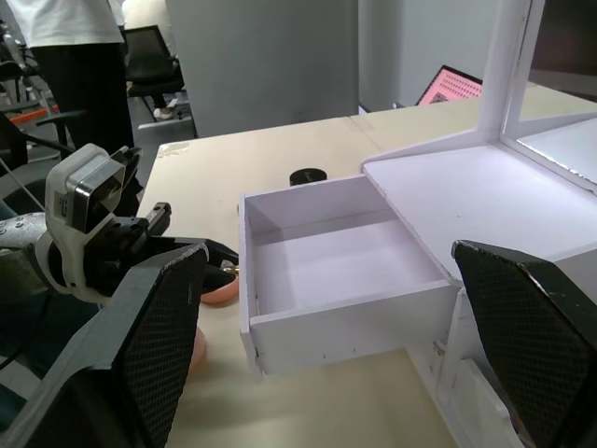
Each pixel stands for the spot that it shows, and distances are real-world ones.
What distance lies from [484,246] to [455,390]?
172 millimetres

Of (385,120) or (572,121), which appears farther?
(385,120)

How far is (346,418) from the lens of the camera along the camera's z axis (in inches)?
10.04

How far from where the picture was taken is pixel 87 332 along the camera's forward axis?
0.061 m

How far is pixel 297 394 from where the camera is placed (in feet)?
0.899

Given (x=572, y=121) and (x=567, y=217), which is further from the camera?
(x=572, y=121)

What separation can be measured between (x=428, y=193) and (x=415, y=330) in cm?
10.2

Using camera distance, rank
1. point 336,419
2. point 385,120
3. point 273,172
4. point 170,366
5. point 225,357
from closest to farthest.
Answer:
point 170,366
point 336,419
point 225,357
point 273,172
point 385,120

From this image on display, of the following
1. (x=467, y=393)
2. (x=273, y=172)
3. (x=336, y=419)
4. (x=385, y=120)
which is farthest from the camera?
(x=385, y=120)

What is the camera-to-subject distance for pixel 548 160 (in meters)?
0.277

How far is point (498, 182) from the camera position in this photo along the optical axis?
270 millimetres

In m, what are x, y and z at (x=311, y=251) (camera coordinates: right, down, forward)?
(0.009, 0.025, 0.295)

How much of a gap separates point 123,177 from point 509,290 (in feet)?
0.810

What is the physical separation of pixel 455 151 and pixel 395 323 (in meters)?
0.182

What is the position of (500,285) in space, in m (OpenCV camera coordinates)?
(0.045, 0.015, 0.082)

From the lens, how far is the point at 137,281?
0.237ft

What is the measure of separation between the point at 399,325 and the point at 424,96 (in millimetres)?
1231

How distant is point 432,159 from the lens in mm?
311

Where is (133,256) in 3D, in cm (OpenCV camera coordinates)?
(-11.7, 2.6, 25.9)

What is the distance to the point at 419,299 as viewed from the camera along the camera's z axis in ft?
0.654

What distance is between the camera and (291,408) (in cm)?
26.5

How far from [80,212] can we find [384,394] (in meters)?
0.240
